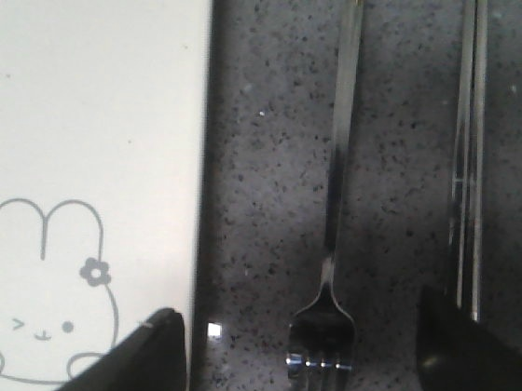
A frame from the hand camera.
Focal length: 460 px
How much reach is still needed along the approach axis to get level with the fork near (322, 337)?
(A) 4.8 centimetres (B) 3.3 centimetres
A
Is the fork near (322, 337) on the gripper's line, within 2 centimetres?
(A) Yes (B) No
B
